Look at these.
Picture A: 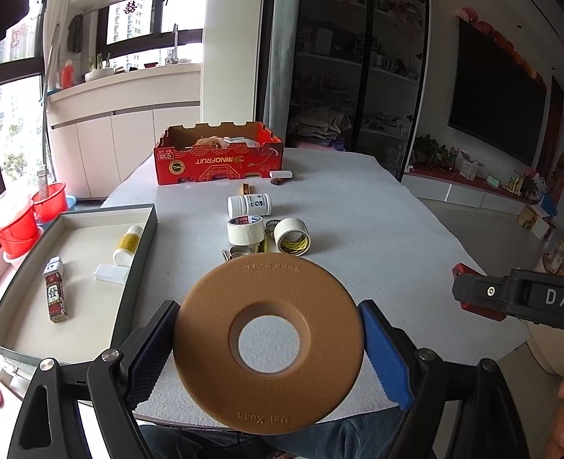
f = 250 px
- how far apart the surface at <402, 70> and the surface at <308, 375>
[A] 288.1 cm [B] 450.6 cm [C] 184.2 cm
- C
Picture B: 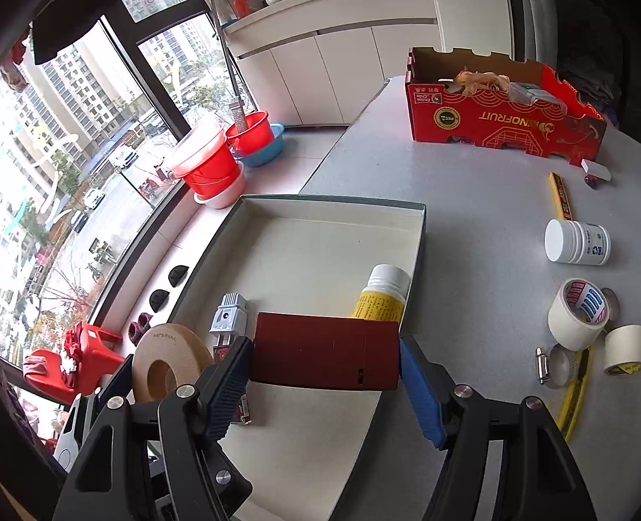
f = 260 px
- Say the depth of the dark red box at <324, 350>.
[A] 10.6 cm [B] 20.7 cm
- A
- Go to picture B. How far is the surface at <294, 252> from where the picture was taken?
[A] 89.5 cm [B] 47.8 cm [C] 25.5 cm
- C
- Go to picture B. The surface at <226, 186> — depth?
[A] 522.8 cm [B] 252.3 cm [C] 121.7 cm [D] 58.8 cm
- C
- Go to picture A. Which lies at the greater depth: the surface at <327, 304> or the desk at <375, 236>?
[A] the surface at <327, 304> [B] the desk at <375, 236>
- B
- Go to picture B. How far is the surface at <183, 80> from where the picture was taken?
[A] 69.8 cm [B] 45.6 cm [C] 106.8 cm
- C
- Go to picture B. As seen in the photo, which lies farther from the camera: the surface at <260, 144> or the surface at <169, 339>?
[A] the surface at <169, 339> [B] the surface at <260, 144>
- B
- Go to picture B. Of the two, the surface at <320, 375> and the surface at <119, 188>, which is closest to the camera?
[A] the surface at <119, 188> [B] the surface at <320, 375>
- B
